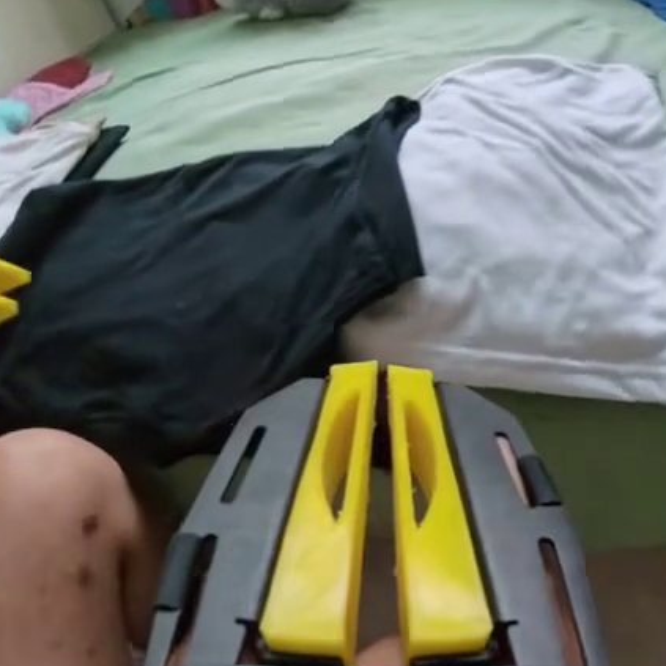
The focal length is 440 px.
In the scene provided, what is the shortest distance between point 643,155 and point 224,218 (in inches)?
17.56

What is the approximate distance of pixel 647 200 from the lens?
1.016ft

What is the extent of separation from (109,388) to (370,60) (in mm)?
745

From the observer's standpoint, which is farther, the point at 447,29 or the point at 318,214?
the point at 447,29

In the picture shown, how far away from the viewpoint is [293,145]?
596 mm

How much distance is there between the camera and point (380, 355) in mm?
316

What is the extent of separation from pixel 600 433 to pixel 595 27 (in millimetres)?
1059

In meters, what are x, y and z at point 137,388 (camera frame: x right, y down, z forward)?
(-0.181, 0.047, 0.388)

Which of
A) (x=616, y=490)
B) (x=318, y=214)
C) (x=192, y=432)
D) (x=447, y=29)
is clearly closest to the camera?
(x=616, y=490)

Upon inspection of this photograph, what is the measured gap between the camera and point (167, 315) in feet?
1.421

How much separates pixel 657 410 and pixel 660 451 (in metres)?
0.033

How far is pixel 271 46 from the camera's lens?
102.0 cm

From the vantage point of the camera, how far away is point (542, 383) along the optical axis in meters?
0.274

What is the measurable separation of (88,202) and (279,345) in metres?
0.449

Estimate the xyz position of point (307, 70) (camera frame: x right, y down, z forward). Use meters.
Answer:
(-0.061, -0.522, 0.806)

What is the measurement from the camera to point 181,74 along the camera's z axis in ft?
3.294

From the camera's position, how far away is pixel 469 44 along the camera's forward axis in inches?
30.63

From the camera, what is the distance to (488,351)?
0.291m

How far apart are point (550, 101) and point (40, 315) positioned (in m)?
0.633

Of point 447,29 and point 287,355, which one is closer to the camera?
point 287,355

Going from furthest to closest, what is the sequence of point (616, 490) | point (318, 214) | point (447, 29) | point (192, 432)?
point (447, 29) > point (318, 214) > point (192, 432) > point (616, 490)

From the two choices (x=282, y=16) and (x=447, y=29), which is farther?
(x=282, y=16)

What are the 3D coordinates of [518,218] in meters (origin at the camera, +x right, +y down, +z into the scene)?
(0.140, -0.091, 0.314)
